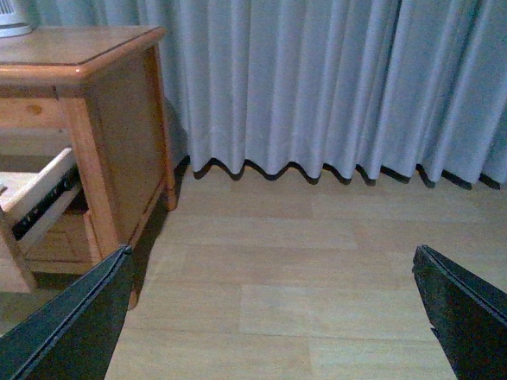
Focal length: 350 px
Operator: What's the lateral misalignment of the drawer at (10, 220) relative to the jaws?
(A) right by 275 millimeters (B) left by 275 millimeters
Robot: (B)
Operator: I need the approach-axis distance from the fingertips to the drawer at (10, 220).
(A) 1441 millimeters (B) 790 millimeters (C) 238 millimeters (D) 433 millimeters
Robot: (C)
